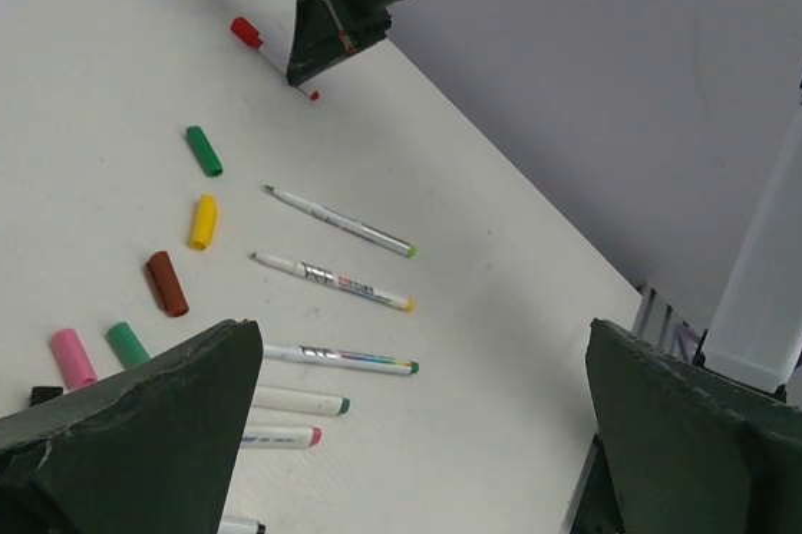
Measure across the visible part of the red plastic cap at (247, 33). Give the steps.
True span ≈ 3.4 cm
Opposite edges: (233, 20), (260, 46)
Span in pixels = sqrt((260 - 233)^2 + (46 - 20)^2) = 37 px
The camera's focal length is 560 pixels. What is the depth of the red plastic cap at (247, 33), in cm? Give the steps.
Distance = focal length * true span / span in pixels = 560 * 3.4 / 37 = 51.5 cm
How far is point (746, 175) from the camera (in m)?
0.62
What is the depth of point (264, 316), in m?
0.37
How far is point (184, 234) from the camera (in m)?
0.37
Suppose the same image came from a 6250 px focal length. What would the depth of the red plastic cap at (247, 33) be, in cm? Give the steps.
Distance = focal length * true span / span in pixels = 6250 * 3.4 / 37 = 574.3 cm
